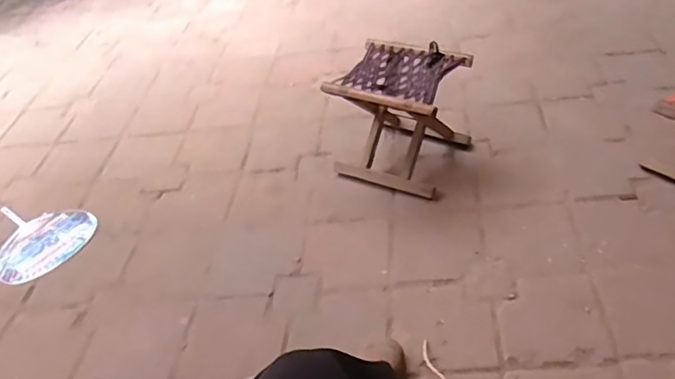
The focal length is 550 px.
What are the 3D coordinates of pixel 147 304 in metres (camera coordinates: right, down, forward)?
(-0.404, 0.249, 1.240)

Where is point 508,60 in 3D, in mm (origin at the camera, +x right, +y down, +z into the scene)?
(553, -418, 1751)

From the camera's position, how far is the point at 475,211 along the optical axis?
1262 millimetres

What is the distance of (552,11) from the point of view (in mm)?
2008

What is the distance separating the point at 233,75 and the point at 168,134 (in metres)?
0.378

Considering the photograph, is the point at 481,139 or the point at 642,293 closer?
the point at 642,293

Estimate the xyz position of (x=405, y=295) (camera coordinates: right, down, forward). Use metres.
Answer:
(0.142, 0.220, 1.121)

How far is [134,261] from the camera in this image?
4.514ft

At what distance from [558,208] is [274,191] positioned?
2.351 feet

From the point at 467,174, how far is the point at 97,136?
1.159 metres

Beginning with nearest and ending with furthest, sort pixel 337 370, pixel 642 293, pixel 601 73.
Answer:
pixel 337 370 → pixel 642 293 → pixel 601 73

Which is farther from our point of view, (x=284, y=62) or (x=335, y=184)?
(x=284, y=62)

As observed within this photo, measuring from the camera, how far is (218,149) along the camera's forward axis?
165.5cm

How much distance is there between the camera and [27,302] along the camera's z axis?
1.315 meters

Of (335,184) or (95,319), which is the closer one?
(95,319)

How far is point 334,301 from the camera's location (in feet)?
3.749

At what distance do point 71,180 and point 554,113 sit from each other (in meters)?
1.366

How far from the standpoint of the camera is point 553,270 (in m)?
1.092

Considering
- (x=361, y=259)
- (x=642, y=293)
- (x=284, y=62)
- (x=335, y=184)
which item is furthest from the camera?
(x=284, y=62)

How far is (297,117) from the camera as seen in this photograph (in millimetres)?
1734

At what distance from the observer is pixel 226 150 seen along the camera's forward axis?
1644 mm

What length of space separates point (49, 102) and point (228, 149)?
2.712ft

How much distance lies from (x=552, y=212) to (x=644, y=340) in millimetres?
362
